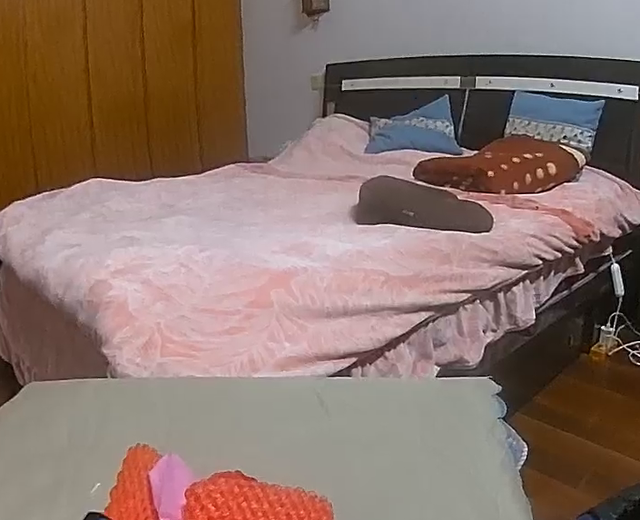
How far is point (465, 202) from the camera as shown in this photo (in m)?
1.330

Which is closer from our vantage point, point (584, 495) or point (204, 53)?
point (584, 495)

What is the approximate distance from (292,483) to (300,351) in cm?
39.5

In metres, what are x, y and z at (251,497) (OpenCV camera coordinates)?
(-0.040, 0.134, 0.295)

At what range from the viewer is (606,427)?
1.277 metres

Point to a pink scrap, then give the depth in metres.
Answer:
(170, 485), 0.313 metres

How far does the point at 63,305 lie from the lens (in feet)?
3.075

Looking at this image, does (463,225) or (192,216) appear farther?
(192,216)

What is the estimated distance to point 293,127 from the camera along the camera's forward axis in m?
3.511

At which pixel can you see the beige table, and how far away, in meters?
(254, 426), 0.537 meters

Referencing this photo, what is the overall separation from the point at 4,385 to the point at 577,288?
197.1 cm

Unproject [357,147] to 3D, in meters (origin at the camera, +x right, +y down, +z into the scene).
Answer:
(0.169, -0.529, 2.569)

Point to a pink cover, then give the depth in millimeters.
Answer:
[290, 263], 985 millimeters

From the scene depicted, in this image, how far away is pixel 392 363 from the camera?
97.1cm

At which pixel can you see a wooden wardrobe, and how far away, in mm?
(54, 63), 2839 mm

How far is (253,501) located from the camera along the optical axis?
0.964ft

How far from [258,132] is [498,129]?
1917mm

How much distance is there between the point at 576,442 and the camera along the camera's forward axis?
123.4cm

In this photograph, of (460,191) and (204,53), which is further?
(204,53)

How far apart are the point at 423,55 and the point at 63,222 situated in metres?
1.983

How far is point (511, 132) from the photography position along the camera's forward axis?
218.2 centimetres
